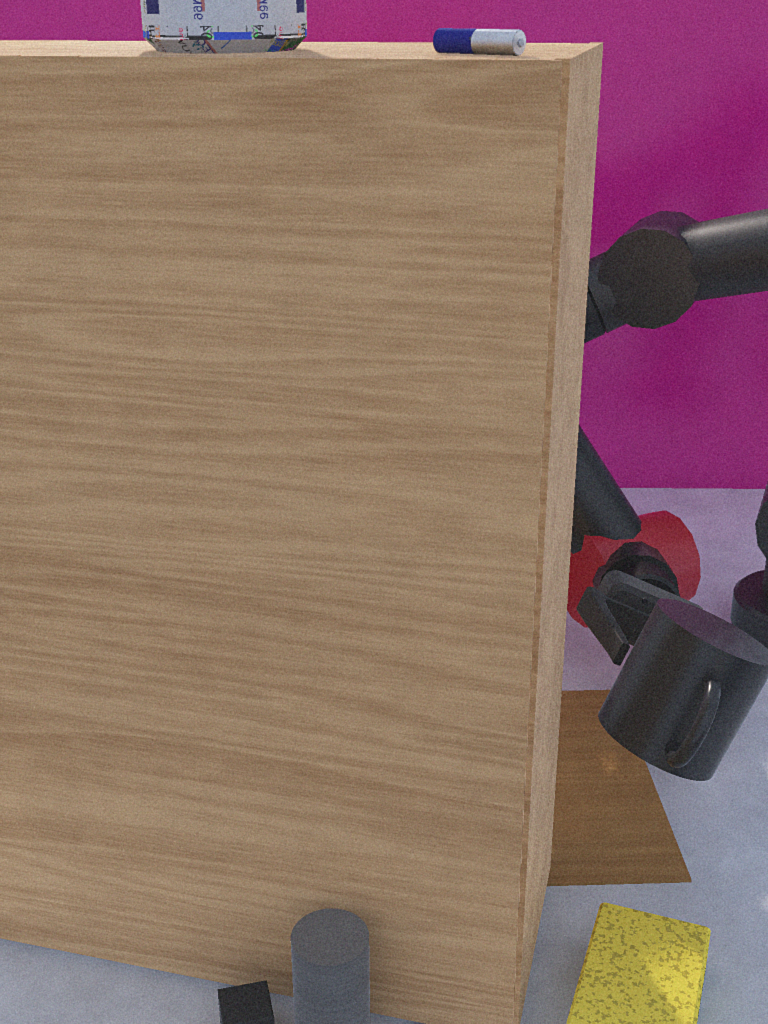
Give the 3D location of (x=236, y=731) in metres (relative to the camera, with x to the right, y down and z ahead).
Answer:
(-0.082, 0.122, 0.660)

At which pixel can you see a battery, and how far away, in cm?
(479, 41), 51.7 cm

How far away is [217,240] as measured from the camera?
0.549 meters

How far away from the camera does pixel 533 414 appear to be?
544 millimetres

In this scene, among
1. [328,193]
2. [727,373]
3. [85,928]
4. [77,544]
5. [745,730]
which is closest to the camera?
[328,193]

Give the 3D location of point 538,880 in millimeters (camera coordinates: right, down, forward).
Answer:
(96, 230, 743)

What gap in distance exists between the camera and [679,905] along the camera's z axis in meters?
0.806

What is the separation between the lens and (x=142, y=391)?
0.591 m

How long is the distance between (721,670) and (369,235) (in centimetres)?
38.1

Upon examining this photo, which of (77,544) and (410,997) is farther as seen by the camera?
(410,997)

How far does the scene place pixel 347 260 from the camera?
1.763ft

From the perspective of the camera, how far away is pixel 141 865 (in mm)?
720

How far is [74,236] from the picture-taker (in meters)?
0.567

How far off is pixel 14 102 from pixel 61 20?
82.6 centimetres

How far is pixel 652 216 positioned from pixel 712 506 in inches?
15.47

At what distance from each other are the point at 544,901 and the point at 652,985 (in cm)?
12.4

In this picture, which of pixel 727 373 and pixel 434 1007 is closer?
pixel 434 1007

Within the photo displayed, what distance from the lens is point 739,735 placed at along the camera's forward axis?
988 millimetres
